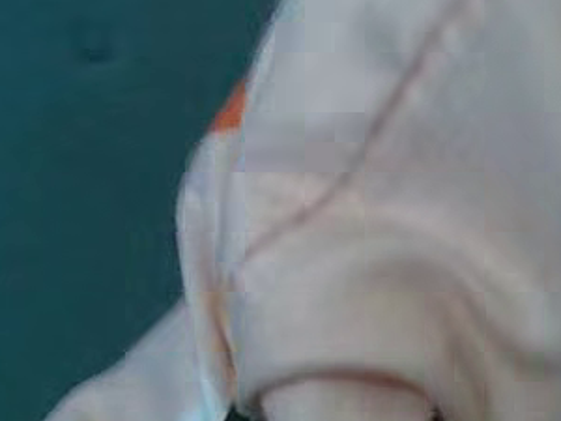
Camera distance of point x=442, y=405?
7.4 cm
Point x=528, y=290 — depth?
8.4 cm
Could you estimate how far point x=316, y=43 is from the camera?
10.1 cm
Let me check the distance from point x=479, y=313 to point x=447, y=418.
1.3 cm
does point x=479, y=313 exceed 13 cm in distance from the camera
no
